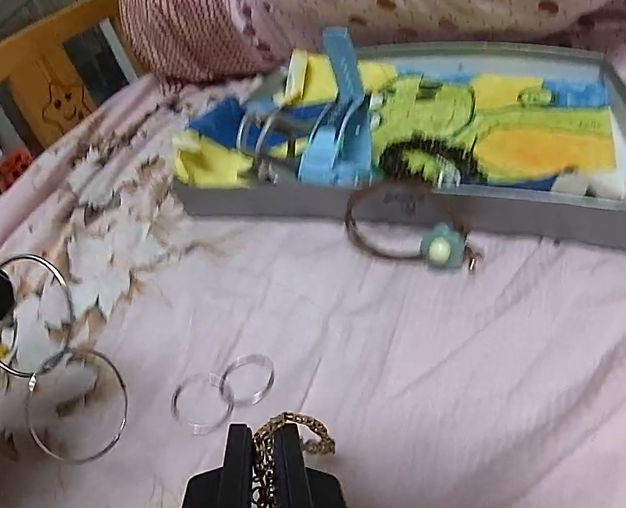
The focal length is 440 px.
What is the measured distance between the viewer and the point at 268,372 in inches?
8.21

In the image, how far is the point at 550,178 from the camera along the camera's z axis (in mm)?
198

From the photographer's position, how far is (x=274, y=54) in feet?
1.625

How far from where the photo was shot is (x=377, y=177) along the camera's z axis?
0.955 feet

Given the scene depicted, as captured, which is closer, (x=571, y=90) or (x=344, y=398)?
(x=344, y=398)

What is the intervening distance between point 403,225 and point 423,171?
6.2cm

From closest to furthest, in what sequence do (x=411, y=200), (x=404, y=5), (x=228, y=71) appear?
1. (x=411, y=200)
2. (x=404, y=5)
3. (x=228, y=71)

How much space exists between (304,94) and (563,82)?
27.2cm

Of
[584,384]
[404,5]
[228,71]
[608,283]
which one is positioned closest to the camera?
[584,384]

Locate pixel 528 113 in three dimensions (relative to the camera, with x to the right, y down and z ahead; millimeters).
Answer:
(186, -126, 328)

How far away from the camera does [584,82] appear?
1.103 ft

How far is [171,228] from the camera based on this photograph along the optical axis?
0.334 m

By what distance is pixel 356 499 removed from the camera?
0.488 ft

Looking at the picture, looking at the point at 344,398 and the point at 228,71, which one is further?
the point at 228,71

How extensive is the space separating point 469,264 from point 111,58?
5.434 feet

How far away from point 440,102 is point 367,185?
185 millimetres

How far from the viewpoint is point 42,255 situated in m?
0.360

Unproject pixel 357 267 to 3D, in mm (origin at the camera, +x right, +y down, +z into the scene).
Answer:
(25, 8, 246)

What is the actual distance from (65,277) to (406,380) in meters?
0.280

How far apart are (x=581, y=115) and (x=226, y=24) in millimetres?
408

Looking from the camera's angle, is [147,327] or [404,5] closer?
[147,327]

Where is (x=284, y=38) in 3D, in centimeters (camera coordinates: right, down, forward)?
(-2.6, -25.5, 46.5)

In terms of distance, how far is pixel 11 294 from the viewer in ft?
0.444
